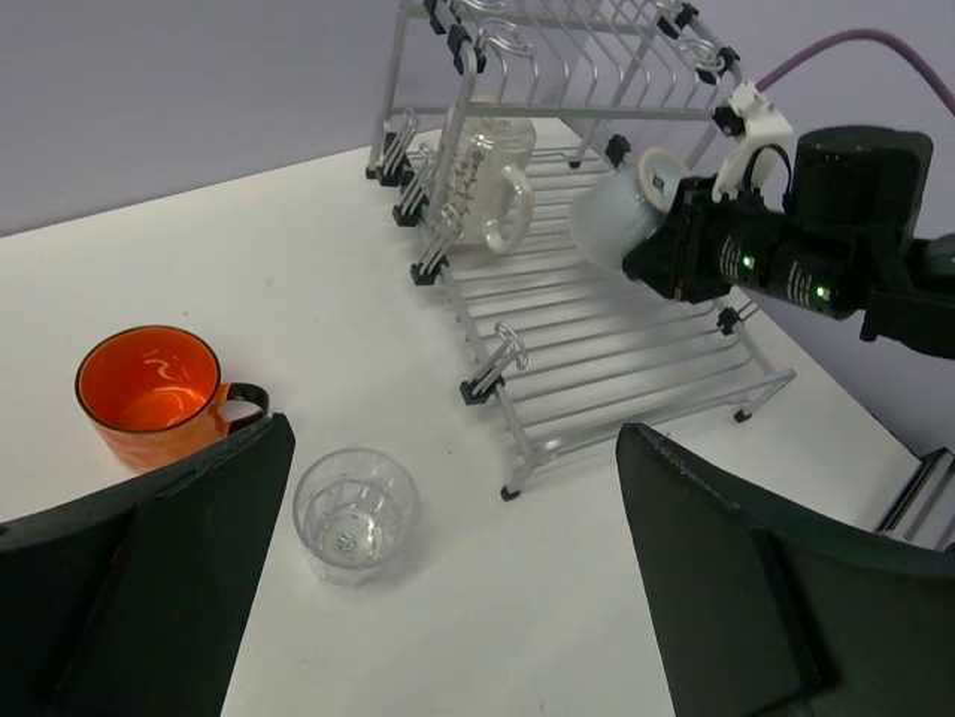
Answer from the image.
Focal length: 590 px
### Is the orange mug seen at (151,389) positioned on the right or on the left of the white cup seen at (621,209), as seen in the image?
left

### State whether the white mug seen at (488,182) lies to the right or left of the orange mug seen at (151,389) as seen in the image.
right

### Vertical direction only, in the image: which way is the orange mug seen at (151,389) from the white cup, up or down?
down

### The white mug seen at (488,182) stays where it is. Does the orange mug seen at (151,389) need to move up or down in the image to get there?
up

